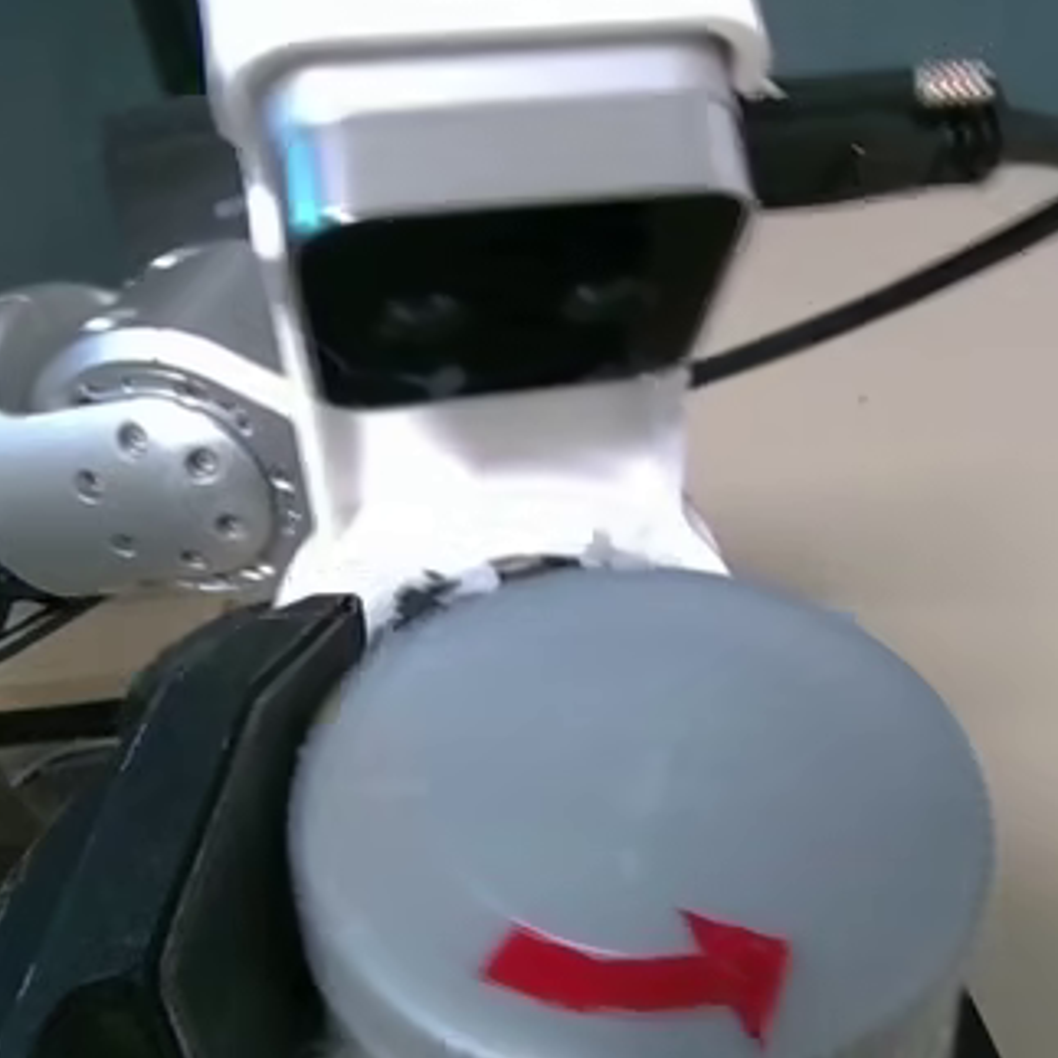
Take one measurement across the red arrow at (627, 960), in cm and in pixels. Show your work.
Actual size ≈ 2.0 cm
Opposite edges: (503, 940), (784, 986)
Size in pixels = √((784 − 503)² + (986 − 940)²) = 285 px
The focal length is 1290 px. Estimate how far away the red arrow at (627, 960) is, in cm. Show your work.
Depth = focal length × actual size / size in pixels = 1290 × 2.0 / 285 = 9.1 cm
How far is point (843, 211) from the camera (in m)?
0.688
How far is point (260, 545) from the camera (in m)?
0.214
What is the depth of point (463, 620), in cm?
11.9
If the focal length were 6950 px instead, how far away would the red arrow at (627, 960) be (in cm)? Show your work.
Depth = focal length × actual size / size in pixels = 6950 × 2.0 / 285 = 48.8 cm
